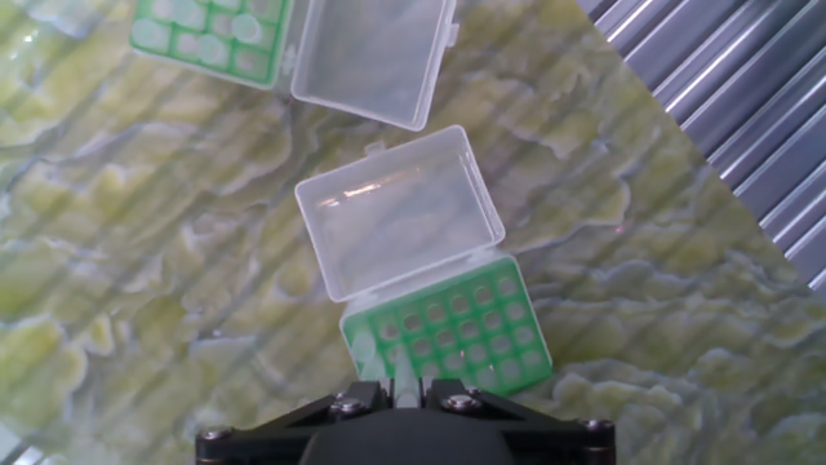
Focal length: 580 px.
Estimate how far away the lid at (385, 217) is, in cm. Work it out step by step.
Physical span ≈ 15.5 cm
Endpoints: (314, 245), (482, 180)
Apparent span = √((482 - 314)² + (245 - 180)²) = 180 px
Distance from the camera = focal length · physical span / apparent span = 580 · 15.5 / 180 = 49.9 cm
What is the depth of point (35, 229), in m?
0.490
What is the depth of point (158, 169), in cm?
49.1
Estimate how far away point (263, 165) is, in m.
0.496
